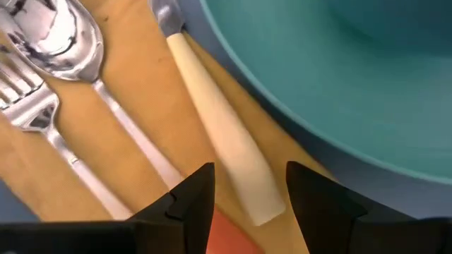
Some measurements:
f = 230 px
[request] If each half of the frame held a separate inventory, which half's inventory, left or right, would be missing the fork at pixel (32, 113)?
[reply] right
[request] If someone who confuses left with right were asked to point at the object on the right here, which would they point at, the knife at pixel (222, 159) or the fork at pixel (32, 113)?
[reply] the fork
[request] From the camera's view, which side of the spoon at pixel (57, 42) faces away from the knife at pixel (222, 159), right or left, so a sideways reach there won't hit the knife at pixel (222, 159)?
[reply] left
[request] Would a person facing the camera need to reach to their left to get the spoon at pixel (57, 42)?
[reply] no
